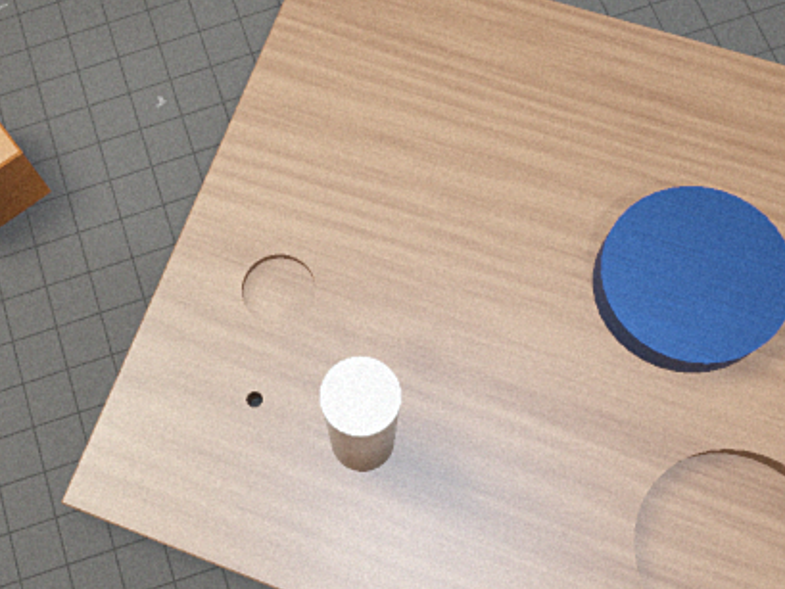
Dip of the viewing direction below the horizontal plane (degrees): 71
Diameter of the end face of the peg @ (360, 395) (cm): 1.7
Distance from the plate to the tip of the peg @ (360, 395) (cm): 5.2
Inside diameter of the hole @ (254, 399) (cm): 0.5
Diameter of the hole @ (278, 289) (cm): 2.1
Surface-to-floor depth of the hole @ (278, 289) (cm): 0.3
